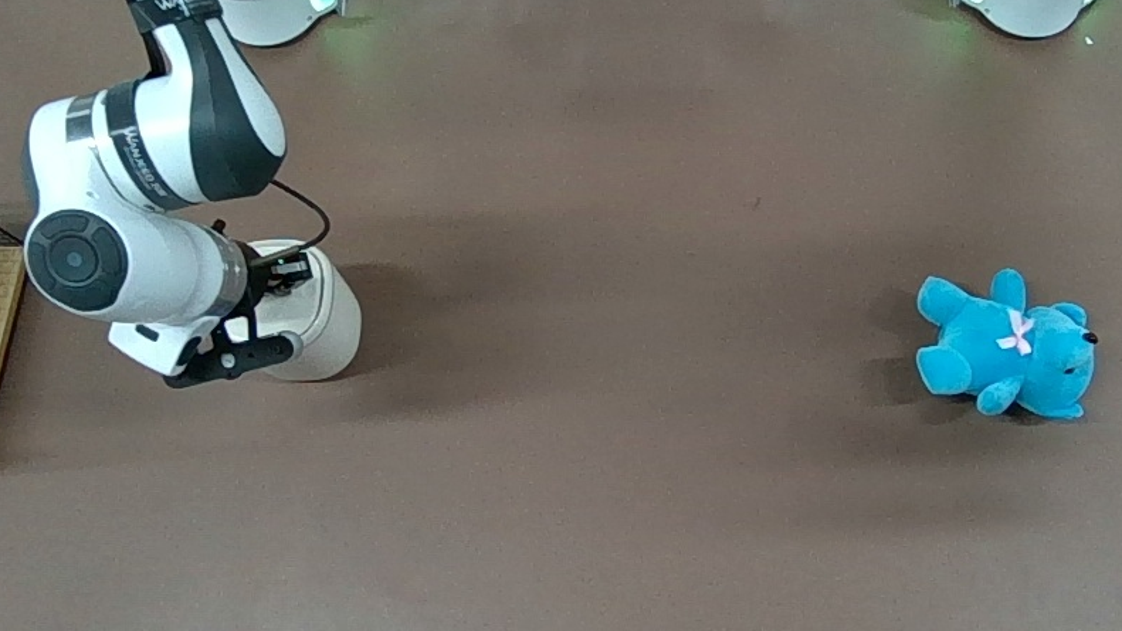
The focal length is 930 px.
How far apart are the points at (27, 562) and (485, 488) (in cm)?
51.7
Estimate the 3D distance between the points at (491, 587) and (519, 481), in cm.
12.1
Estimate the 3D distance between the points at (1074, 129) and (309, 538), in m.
1.074
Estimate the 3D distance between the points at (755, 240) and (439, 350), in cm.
41.4
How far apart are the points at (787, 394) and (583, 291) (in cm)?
27.9
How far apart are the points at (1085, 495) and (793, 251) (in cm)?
43.7
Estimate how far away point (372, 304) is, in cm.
115.9
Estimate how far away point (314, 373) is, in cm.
109.1
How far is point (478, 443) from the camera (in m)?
1.090
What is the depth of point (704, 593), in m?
1.025
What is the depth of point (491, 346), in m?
1.136
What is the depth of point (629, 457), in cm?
108.5
